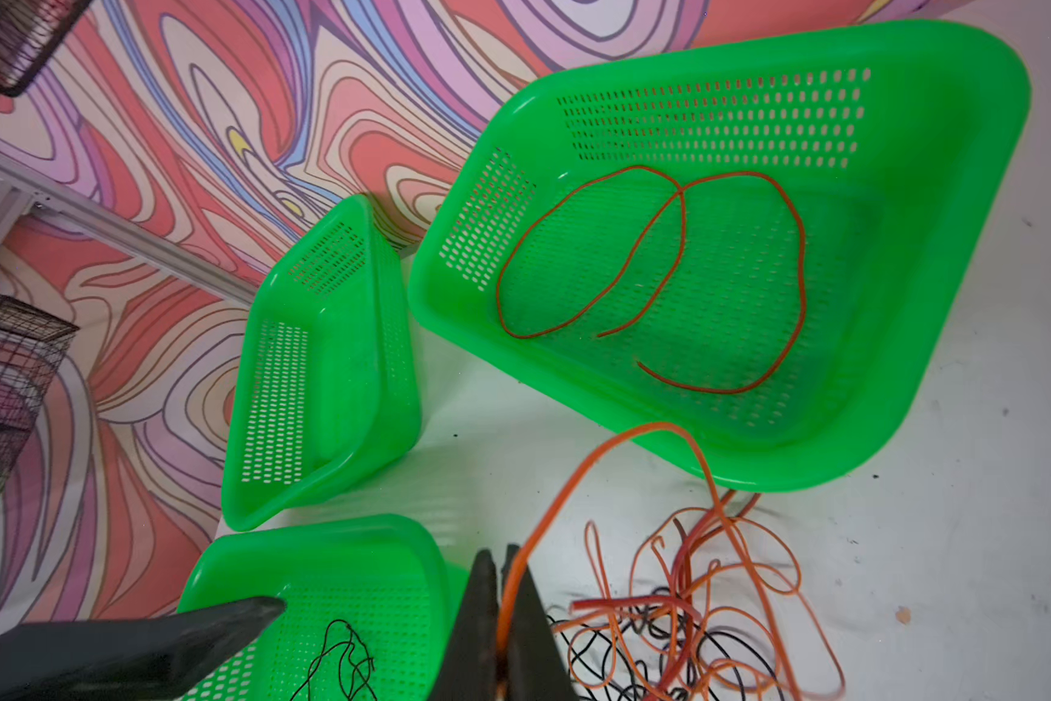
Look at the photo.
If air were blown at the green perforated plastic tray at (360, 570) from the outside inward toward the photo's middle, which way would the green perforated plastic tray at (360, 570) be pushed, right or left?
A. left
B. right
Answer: B
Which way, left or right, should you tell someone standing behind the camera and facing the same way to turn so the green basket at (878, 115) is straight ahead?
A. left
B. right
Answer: B
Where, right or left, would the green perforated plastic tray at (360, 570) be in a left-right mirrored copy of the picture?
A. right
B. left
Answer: A
